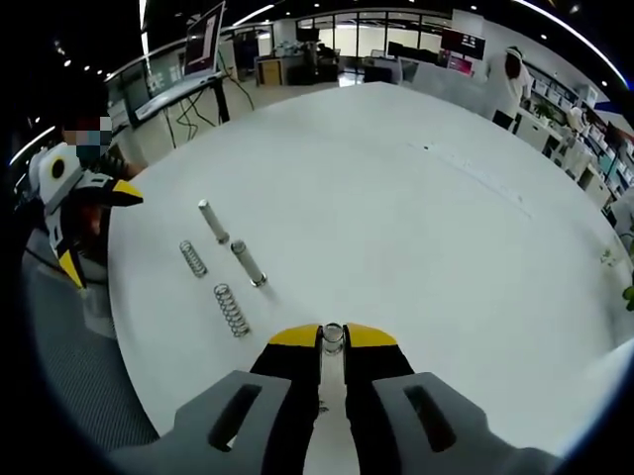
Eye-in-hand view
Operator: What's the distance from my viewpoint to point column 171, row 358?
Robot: roughly 137mm
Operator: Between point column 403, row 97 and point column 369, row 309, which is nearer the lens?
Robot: point column 369, row 309
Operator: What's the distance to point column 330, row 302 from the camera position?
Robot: roughly 180mm
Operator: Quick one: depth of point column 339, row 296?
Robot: roughly 183mm
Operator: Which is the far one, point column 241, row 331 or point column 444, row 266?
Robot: point column 444, row 266
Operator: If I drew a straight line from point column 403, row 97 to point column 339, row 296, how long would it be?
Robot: roughly 795mm
